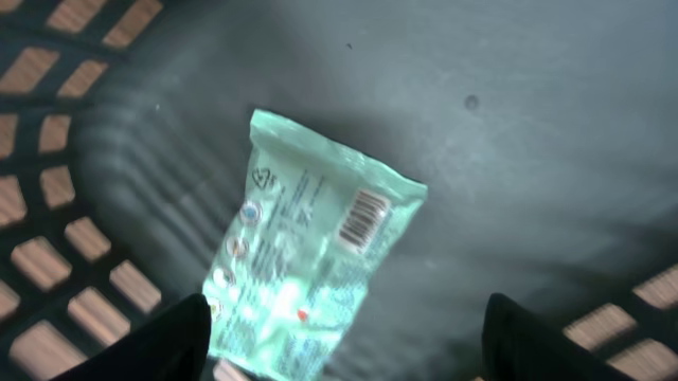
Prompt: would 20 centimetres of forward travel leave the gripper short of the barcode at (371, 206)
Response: no

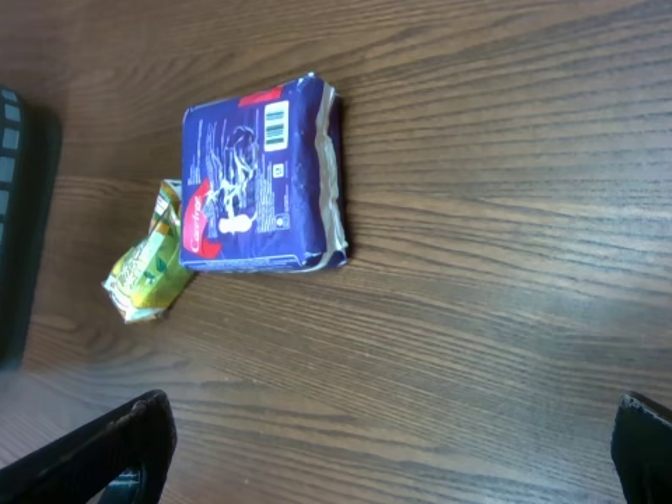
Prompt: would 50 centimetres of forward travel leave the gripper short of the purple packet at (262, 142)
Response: no

